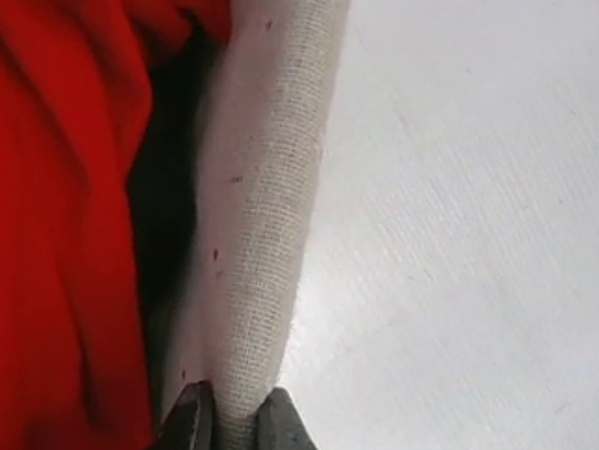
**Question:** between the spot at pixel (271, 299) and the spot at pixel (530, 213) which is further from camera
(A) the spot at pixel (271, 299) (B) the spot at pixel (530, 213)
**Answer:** (B) the spot at pixel (530, 213)

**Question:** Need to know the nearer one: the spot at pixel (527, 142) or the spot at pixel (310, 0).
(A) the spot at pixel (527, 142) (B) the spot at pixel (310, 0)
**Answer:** (B) the spot at pixel (310, 0)

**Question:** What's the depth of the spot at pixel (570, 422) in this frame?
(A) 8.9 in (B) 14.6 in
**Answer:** (B) 14.6 in

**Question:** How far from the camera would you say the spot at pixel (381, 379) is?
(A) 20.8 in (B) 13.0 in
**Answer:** (B) 13.0 in

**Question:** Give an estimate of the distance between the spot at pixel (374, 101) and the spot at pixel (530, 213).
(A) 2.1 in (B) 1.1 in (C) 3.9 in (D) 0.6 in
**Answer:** (C) 3.9 in

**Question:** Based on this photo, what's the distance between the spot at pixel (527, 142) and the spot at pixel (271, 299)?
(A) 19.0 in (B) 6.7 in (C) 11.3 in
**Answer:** (C) 11.3 in

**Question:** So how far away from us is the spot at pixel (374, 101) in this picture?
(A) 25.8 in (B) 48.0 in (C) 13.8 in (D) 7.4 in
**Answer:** (C) 13.8 in

